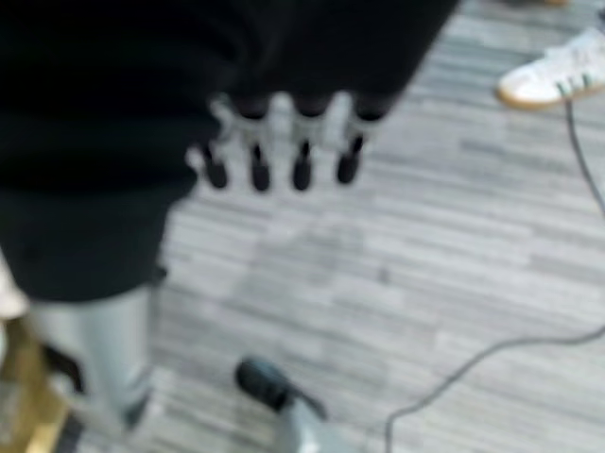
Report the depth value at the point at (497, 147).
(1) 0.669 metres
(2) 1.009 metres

1

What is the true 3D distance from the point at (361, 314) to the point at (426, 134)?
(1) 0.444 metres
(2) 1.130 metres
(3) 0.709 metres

1

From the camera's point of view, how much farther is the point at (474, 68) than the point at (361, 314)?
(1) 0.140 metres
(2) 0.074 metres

1

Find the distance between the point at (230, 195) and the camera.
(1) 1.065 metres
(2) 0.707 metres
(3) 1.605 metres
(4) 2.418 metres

2

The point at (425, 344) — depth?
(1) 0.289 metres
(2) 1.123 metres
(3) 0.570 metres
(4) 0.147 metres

3

